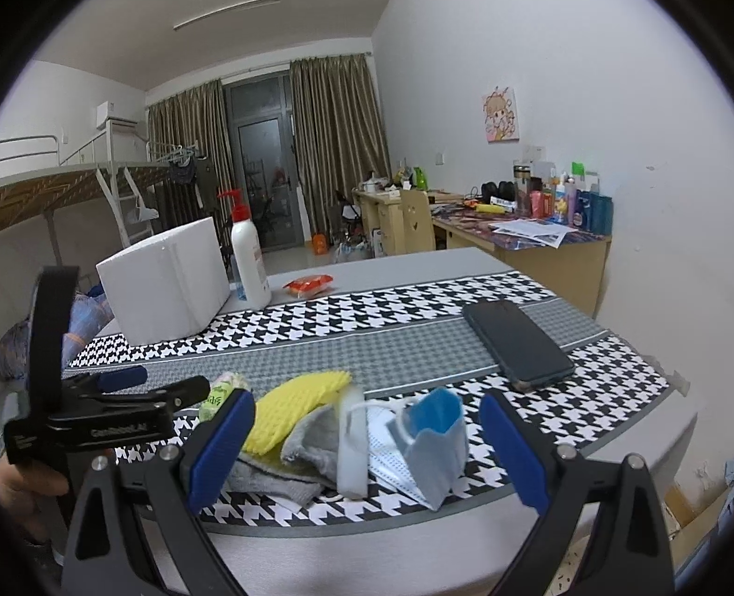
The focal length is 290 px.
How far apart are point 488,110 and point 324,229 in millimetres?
2782

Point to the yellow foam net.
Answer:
(296, 404)

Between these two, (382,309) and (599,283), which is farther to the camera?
(599,283)

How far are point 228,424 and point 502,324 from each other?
30.7 centimetres

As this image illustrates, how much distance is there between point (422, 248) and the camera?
48.09 inches

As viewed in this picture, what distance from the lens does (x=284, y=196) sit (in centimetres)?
368.6

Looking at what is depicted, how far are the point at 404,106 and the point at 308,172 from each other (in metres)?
1.535

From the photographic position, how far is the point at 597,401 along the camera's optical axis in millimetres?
191

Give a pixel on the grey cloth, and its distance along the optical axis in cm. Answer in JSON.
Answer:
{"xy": [310, 441], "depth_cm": 16.3}

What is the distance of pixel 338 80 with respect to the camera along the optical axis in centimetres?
300.5

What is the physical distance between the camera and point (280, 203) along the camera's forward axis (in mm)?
3711

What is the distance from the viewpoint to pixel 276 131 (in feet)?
10.862

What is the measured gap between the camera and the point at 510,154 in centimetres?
122.8

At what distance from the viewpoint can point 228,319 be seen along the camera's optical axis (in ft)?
1.415

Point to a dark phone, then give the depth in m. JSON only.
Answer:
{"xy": [517, 343], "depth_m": 0.274}

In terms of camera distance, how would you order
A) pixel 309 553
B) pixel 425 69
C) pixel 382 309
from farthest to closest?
pixel 425 69 > pixel 382 309 > pixel 309 553

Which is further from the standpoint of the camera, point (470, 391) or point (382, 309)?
point (382, 309)

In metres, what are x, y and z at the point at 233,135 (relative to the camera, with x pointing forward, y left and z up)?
(3.179, 1.825, 2.265)

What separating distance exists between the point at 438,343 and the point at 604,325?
39.58 inches

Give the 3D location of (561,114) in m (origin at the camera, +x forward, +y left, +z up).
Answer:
(0.791, -0.801, 0.772)
